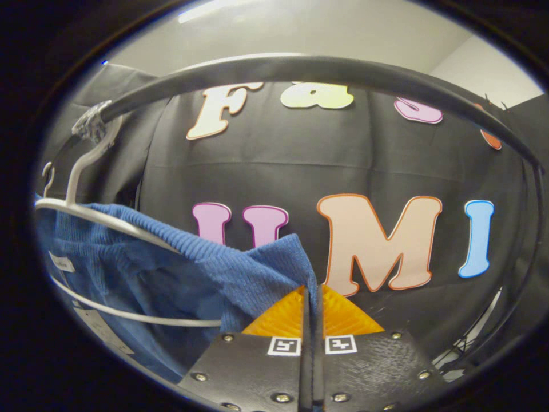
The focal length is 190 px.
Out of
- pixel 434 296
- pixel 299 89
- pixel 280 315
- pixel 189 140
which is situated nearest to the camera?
pixel 280 315

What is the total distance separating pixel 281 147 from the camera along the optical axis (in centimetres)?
50.6

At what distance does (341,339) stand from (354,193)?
0.424m

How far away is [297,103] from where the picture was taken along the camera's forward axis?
52.3 cm

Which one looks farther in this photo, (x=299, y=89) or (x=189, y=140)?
(x=189, y=140)

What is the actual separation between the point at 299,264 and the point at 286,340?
0.085 meters

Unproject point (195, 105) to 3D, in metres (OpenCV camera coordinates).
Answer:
(-0.385, -0.500, 0.648)

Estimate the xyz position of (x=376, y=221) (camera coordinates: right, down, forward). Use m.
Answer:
(0.246, 0.042, 0.392)

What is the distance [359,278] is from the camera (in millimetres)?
400

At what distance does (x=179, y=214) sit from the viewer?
22.24 inches

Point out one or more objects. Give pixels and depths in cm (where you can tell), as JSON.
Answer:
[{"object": "blue garment", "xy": [173, 275], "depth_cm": 16.8}, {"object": "rail", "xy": [311, 67]}, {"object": "hanger", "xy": [99, 220]}]

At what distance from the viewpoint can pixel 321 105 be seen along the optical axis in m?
0.499

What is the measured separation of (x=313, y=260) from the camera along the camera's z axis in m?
0.438

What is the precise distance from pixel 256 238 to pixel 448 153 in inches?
26.35

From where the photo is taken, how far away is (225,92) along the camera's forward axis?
0.617m

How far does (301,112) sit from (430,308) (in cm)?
84.4

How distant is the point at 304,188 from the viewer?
18.34 inches

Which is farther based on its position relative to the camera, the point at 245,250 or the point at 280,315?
the point at 245,250
